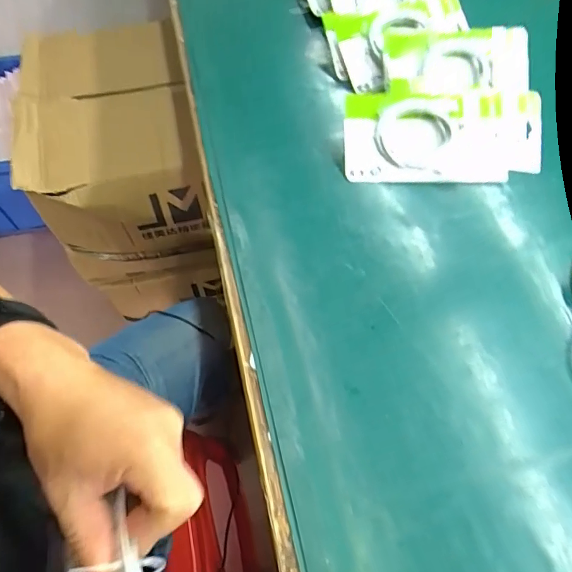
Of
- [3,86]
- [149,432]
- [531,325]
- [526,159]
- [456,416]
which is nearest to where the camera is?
[149,432]

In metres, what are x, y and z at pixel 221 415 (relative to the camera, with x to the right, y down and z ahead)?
(-0.156, 0.315, 1.036)

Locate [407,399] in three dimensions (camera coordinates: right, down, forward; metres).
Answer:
(0.100, 0.093, 0.348)

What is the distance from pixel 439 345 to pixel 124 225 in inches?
22.64

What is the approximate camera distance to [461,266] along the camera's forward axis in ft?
1.36

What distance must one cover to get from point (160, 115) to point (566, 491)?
2.784 feet

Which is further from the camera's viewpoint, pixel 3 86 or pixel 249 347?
pixel 3 86

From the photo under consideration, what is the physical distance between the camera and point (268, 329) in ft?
1.25

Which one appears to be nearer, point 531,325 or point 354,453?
point 354,453

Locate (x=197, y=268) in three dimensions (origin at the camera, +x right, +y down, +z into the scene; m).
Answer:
(-0.193, -0.038, 0.922)

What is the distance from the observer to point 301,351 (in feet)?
1.20

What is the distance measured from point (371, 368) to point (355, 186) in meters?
0.21

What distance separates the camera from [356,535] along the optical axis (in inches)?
11.78

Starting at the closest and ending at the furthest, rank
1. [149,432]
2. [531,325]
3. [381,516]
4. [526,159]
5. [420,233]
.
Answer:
[149,432], [381,516], [531,325], [420,233], [526,159]

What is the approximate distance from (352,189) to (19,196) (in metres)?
1.12

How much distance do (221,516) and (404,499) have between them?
1.665 feet

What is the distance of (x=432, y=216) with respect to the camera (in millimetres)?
450

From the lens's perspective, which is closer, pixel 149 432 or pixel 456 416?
pixel 149 432

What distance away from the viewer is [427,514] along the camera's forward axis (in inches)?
12.14

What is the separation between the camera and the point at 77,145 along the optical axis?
0.84 m

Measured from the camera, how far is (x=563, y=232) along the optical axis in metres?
0.45

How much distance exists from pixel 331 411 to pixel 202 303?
0.43 metres

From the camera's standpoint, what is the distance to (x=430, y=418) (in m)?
0.34
